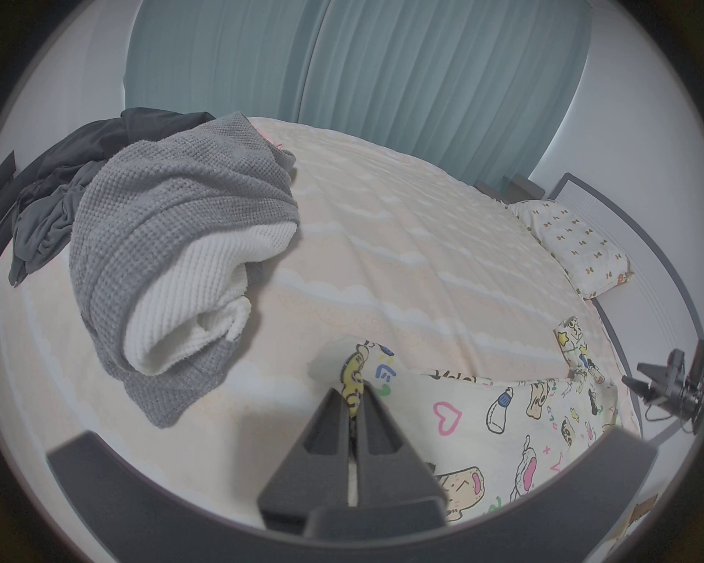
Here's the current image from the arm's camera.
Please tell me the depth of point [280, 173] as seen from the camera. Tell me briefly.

Maybe 14.4 centimeters.

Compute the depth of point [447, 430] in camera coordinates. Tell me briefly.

Somewhere near 8.5 centimeters.

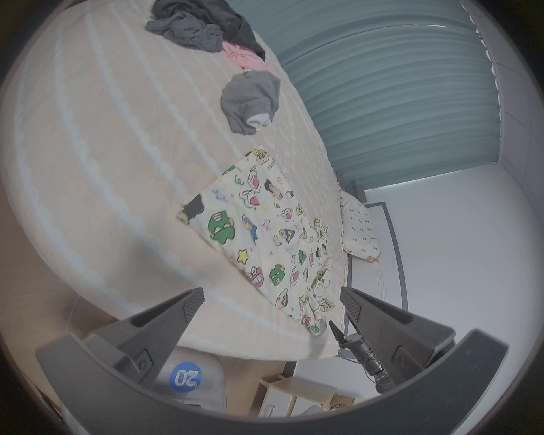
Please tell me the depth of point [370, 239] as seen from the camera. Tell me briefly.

Maybe 109.4 centimeters.

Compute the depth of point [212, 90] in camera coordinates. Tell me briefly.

Somewhere near 25.2 centimeters.

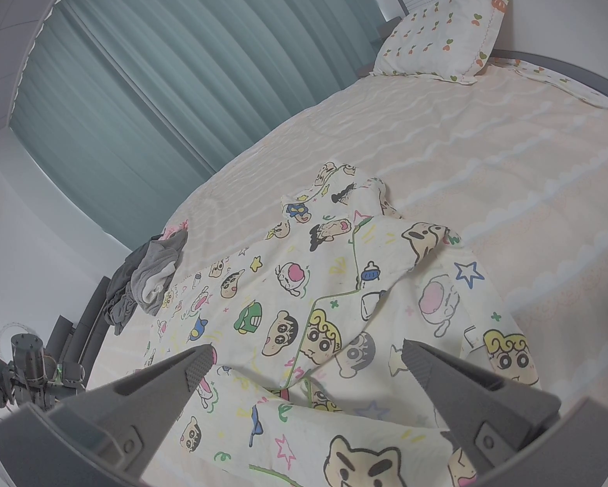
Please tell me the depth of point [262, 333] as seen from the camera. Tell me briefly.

Maybe 22.0 centimeters.

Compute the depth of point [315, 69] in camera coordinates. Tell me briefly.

Somewhere near 111.2 centimeters.

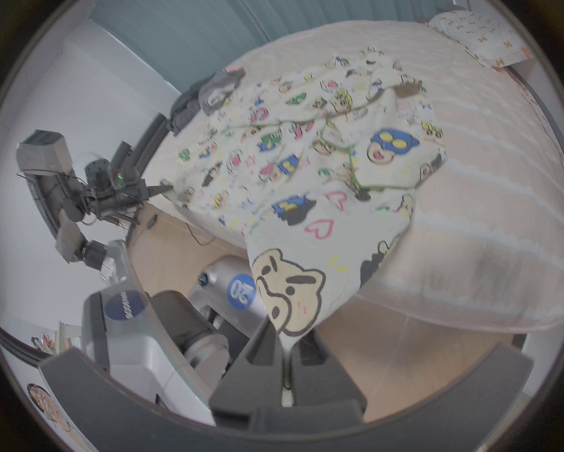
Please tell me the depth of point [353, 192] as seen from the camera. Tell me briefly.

Maybe 14.5 centimeters.

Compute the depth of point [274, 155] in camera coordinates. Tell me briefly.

Somewhere near 23.1 centimeters.

